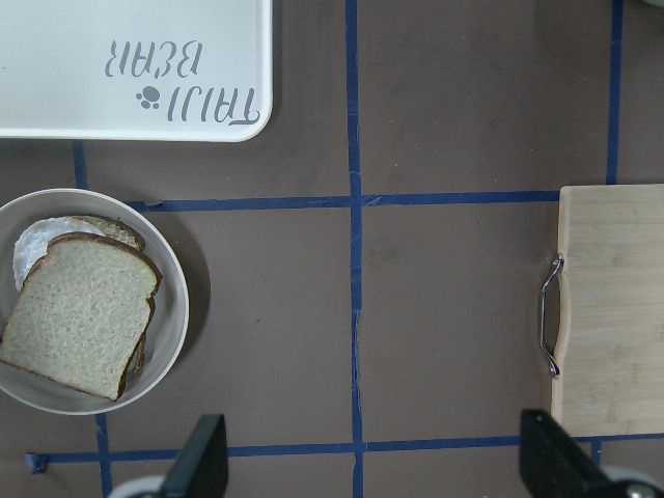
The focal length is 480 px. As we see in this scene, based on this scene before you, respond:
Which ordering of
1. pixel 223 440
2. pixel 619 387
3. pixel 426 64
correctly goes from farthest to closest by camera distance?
pixel 619 387 > pixel 426 64 > pixel 223 440

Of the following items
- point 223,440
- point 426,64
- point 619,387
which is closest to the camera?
point 223,440

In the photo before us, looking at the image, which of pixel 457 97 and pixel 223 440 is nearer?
pixel 223 440

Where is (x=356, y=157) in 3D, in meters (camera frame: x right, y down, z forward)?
(0.017, -0.080, 0.432)

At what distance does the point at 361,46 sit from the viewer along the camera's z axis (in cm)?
42.0

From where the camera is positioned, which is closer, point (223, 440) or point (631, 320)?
point (223, 440)

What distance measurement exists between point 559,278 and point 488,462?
0.19 meters

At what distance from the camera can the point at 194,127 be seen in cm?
42.3

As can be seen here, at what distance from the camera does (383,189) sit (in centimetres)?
43.6

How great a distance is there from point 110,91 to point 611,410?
0.54 m

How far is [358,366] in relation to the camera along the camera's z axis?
1.495 ft

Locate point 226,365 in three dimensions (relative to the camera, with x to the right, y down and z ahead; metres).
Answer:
(-0.105, 0.113, 0.453)

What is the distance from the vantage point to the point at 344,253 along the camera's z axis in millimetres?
442

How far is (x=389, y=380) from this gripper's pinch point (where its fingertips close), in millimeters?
309

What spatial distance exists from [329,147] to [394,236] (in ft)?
0.33

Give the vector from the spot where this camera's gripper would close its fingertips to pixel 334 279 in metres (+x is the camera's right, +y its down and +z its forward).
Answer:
(-0.014, -0.029, 0.285)

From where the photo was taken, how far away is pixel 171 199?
43.3 cm

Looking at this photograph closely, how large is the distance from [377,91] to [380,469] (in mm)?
358

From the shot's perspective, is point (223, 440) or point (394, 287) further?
point (394, 287)

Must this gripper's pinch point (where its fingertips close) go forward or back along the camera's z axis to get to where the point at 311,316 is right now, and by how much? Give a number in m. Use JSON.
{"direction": "forward", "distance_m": 0.289}

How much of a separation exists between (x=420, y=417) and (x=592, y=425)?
0.534ft

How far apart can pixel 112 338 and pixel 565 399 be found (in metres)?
0.41

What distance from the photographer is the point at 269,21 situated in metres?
0.41

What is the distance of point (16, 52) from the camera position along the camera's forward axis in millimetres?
411

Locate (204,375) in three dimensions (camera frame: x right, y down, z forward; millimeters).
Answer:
(-126, 122, 454)

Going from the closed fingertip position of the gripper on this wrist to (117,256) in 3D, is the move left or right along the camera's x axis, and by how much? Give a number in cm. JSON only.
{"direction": "left", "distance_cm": 19.3}

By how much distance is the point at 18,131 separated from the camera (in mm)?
418
